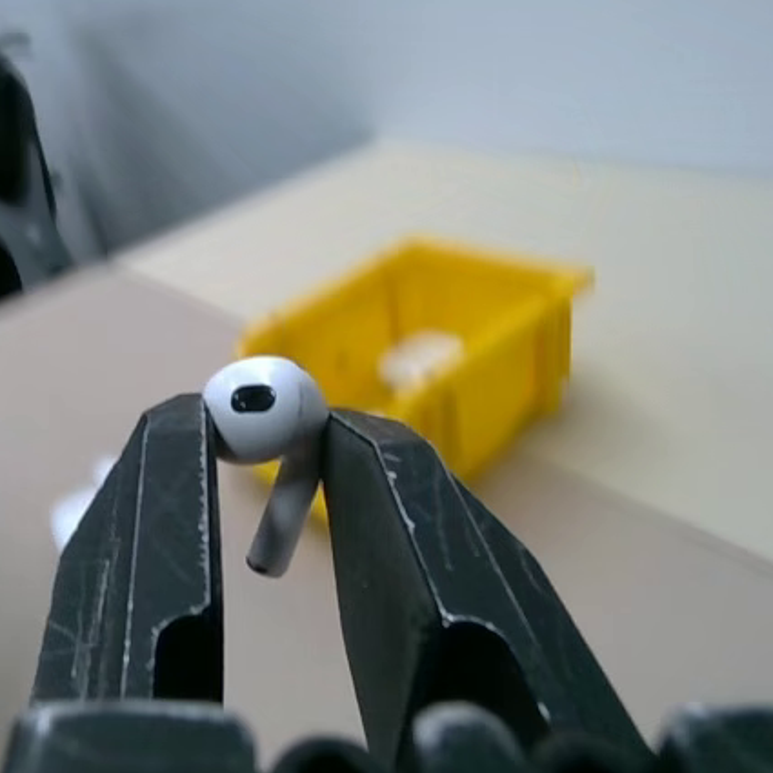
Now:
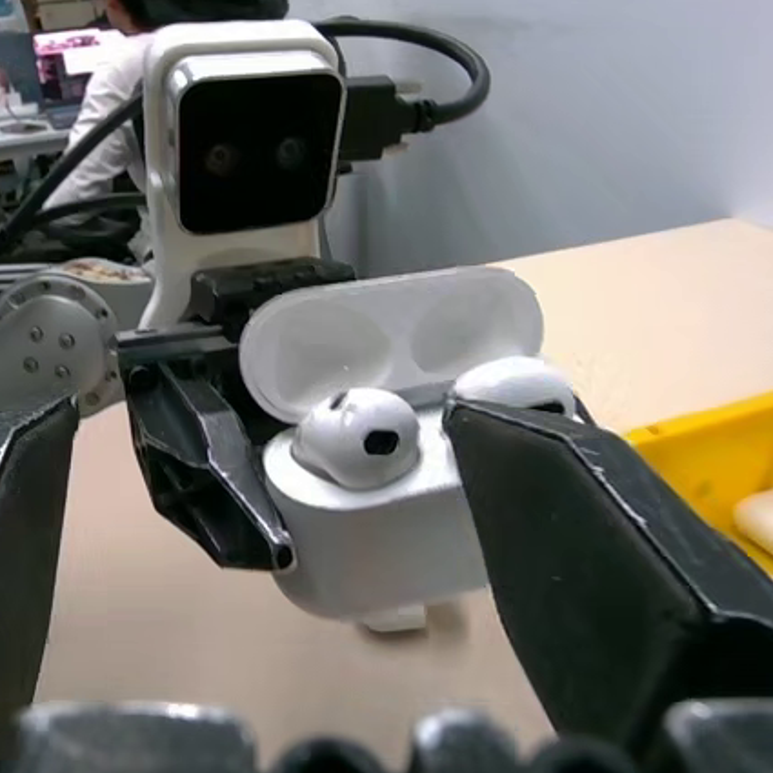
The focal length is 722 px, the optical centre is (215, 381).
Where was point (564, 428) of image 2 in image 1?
on the gripper
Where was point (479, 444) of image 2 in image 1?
on the gripper
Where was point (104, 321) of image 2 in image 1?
out of view
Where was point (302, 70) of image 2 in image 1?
out of view
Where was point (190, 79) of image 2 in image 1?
out of view
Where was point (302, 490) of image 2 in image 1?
out of view
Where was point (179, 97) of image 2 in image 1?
out of view
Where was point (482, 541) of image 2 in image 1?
on the gripper
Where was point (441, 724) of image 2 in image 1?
on the gripper
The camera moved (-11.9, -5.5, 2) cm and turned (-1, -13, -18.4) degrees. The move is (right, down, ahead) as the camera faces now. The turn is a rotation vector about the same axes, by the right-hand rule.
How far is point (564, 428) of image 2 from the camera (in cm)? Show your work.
Match in image 1: it moves with the camera, so can't triangulate
Depth by eye ≈ 7.9 cm
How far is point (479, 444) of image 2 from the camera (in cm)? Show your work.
Match in image 1: it moves with the camera, so can't triangulate
Depth by eye ≈ 9.5 cm
